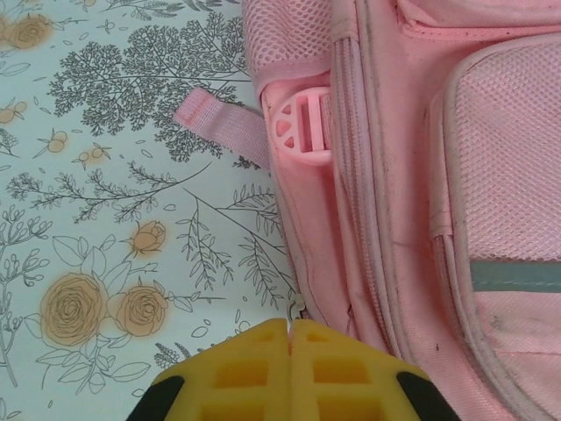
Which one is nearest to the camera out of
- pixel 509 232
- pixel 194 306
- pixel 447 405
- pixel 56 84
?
pixel 447 405

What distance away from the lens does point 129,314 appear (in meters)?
0.18

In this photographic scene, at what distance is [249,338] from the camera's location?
0.08 m

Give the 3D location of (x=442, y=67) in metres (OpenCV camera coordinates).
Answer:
(0.065, -0.058, 0.138)

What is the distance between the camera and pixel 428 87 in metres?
0.14

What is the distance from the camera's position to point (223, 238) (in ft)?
0.61

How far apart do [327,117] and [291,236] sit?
0.173ft

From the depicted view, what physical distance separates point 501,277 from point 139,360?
0.17 meters

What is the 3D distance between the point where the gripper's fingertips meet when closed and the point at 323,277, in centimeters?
4.9

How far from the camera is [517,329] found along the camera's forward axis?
0.344ft

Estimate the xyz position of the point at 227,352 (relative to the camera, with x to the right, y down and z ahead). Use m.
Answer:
(-0.012, 0.030, 0.073)

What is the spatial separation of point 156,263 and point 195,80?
0.12m

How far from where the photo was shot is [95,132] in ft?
0.71

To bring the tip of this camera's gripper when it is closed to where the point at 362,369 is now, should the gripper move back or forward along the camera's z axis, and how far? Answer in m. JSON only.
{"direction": "back", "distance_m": 0.025}

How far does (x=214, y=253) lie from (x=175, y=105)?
98 mm

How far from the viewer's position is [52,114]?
224 mm

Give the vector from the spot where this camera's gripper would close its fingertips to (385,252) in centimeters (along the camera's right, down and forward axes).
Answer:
(3.5, -1.9, 3.0)

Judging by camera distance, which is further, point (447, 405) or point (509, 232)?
point (509, 232)

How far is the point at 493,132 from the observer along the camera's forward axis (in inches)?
4.78

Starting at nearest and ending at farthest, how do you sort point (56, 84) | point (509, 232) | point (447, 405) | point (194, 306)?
point (447, 405), point (509, 232), point (194, 306), point (56, 84)

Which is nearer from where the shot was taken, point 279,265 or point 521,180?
point 521,180

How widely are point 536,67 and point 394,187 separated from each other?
6.7 cm

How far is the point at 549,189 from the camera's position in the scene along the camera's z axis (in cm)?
11.5

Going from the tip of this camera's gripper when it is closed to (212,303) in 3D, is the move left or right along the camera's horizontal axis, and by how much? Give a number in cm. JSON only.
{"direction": "left", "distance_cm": 3.9}

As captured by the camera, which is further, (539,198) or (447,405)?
(539,198)

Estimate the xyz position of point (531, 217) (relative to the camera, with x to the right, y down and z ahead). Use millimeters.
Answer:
(83, 2, 114)

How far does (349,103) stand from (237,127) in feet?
0.28
